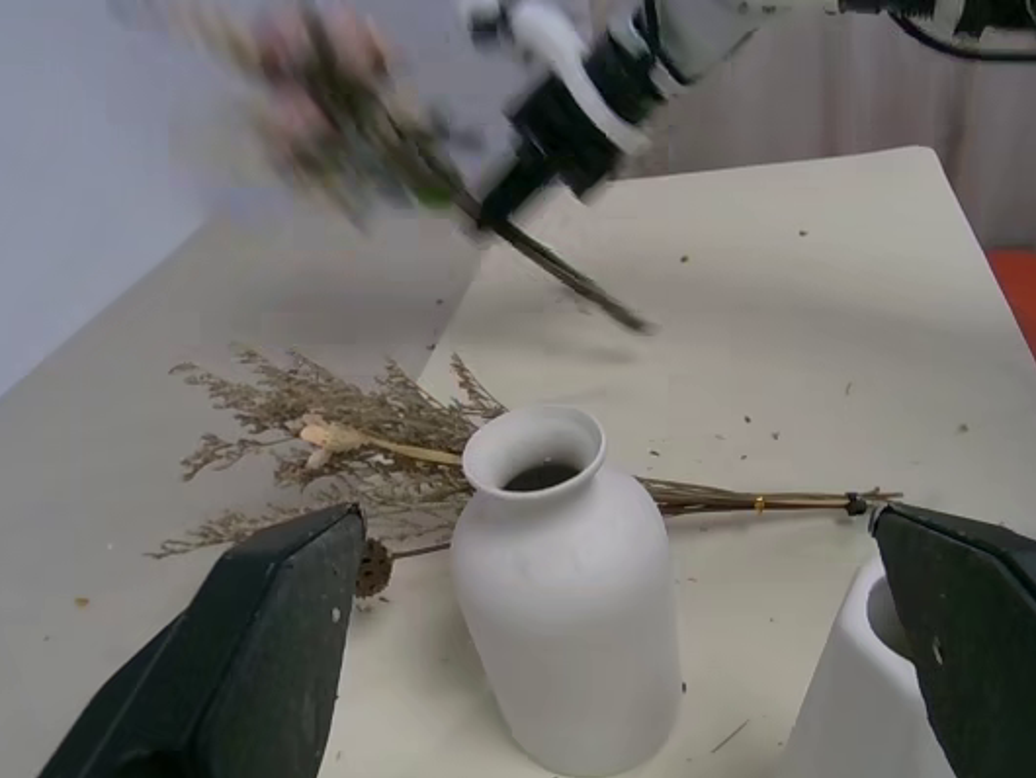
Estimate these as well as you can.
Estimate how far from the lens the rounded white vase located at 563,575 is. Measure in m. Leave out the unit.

0.228

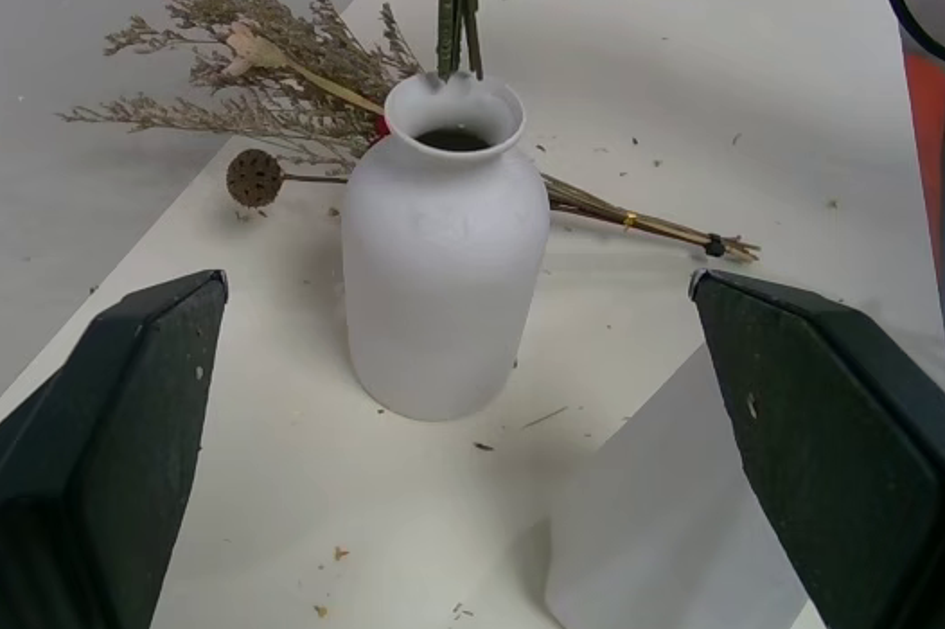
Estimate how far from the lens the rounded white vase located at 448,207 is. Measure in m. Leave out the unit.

0.219

